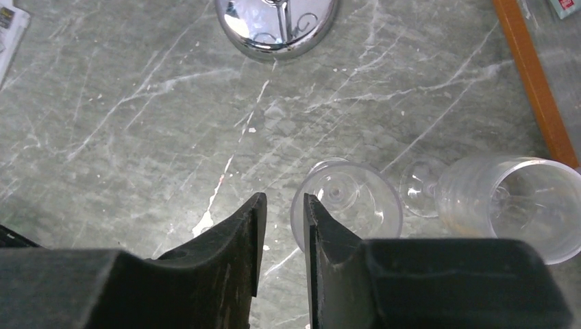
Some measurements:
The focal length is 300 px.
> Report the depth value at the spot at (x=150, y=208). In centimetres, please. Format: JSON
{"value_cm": 37.0}
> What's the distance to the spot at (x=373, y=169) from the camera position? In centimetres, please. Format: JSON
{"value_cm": 34.5}
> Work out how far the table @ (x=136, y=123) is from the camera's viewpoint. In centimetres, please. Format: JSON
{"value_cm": 37.2}
